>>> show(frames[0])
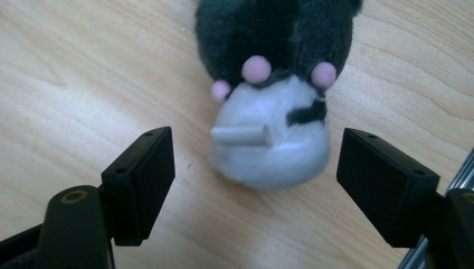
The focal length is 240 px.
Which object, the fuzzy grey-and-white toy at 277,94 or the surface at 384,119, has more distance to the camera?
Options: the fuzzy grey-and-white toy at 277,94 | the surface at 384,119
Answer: the surface at 384,119
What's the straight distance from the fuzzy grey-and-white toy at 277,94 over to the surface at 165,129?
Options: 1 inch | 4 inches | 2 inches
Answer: 2 inches
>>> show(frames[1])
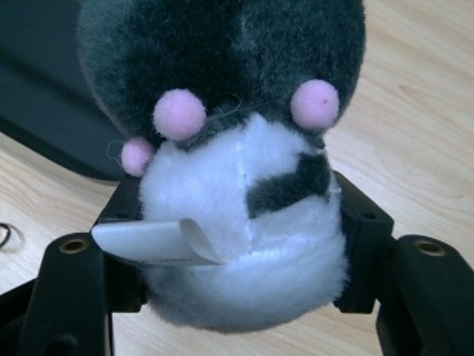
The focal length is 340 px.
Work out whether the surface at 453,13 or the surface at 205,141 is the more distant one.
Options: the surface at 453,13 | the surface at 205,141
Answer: the surface at 453,13
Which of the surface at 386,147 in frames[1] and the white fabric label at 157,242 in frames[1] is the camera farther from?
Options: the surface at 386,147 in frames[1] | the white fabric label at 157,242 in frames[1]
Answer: the surface at 386,147 in frames[1]
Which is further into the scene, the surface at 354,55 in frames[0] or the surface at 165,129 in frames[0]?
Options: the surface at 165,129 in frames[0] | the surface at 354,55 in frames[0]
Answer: the surface at 354,55 in frames[0]
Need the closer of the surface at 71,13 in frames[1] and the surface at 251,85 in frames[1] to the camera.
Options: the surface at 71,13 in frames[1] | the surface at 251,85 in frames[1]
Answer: the surface at 251,85 in frames[1]
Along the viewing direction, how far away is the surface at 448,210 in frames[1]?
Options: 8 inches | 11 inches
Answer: 11 inches
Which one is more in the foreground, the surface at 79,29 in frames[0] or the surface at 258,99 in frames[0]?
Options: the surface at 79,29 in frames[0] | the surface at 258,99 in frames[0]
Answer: the surface at 258,99 in frames[0]
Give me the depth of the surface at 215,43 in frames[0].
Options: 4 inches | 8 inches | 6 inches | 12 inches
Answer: 4 inches
